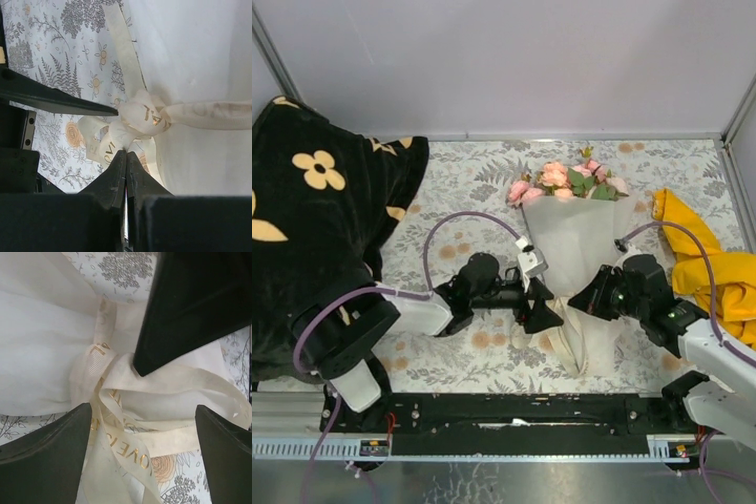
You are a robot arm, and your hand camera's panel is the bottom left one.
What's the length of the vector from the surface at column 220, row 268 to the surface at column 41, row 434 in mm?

117 millimetres

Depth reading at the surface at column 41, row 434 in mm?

95 millimetres

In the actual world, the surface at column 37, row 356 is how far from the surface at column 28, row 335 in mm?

16 millimetres

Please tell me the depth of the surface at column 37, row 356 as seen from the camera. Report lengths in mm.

168 millimetres

